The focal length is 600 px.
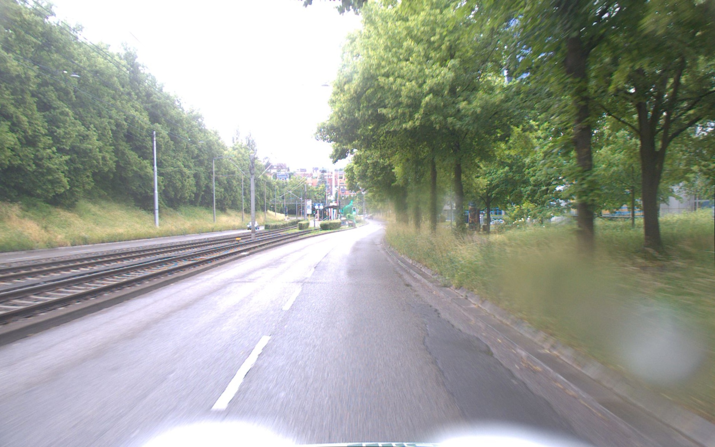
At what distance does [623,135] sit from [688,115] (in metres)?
9.68

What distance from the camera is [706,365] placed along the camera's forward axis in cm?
477

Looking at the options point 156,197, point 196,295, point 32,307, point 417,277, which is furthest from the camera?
point 156,197

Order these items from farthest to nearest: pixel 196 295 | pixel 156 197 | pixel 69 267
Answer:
pixel 156 197, pixel 69 267, pixel 196 295

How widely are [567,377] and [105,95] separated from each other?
193 feet

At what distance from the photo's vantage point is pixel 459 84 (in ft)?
59.8

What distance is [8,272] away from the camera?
18027mm

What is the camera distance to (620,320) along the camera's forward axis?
6334 millimetres

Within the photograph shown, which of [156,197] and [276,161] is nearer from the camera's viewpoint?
[276,161]

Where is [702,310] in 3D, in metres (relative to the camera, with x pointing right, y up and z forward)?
(3.11, -0.79, 5.51)

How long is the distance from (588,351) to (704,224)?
2128 centimetres

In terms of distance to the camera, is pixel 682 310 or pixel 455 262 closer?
pixel 682 310

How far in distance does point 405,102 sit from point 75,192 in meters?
39.9

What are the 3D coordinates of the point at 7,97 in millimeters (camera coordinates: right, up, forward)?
(-24061, 7858, 40639)

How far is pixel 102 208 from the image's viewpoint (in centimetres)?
5690

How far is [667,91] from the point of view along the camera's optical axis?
789 inches

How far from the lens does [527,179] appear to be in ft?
175

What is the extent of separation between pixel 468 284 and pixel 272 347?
5.83 m

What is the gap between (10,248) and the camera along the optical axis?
33.2 metres

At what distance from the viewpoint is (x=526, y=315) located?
856 centimetres

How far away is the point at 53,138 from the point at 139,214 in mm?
20807

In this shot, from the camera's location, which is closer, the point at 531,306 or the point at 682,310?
the point at 682,310

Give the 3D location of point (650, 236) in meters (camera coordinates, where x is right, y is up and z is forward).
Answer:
(9.32, -0.50, 19.56)
